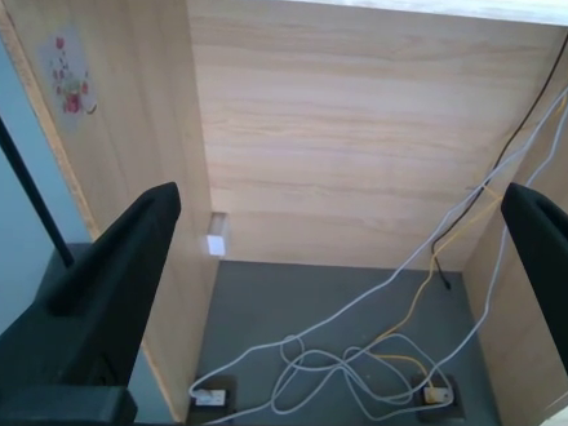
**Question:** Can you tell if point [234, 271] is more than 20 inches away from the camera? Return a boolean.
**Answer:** true

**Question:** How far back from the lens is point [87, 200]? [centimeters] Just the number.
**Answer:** 47.7

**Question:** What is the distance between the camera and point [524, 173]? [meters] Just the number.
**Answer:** 0.981

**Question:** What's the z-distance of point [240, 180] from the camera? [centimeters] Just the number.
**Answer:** 107.2

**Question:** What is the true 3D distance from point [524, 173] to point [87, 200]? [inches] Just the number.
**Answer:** 35.8

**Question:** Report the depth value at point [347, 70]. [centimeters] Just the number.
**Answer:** 85.9

